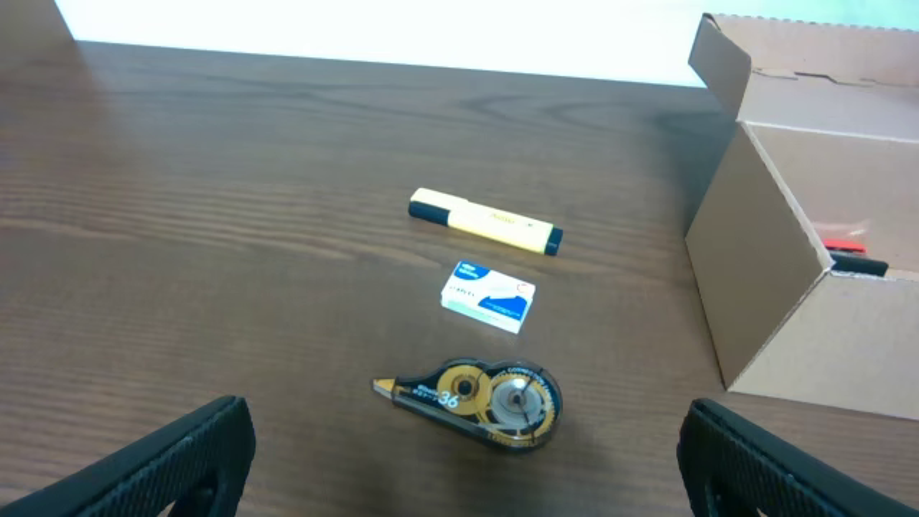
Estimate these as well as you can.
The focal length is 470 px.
the yellow highlighter seen at x=532, y=234 distance (gripper tips): 251 mm.
